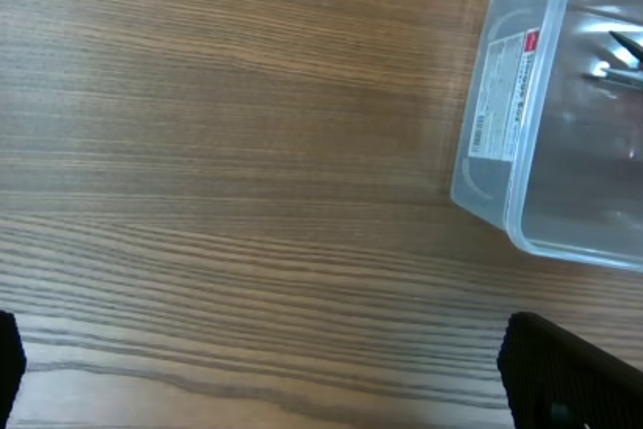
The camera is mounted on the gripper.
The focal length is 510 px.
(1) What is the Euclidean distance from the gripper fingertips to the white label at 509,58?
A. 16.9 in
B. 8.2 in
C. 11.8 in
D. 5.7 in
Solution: C
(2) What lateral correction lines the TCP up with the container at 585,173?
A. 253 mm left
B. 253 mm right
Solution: B
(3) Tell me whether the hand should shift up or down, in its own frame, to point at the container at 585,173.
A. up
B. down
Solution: B
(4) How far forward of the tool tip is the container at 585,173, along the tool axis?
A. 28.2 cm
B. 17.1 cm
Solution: A
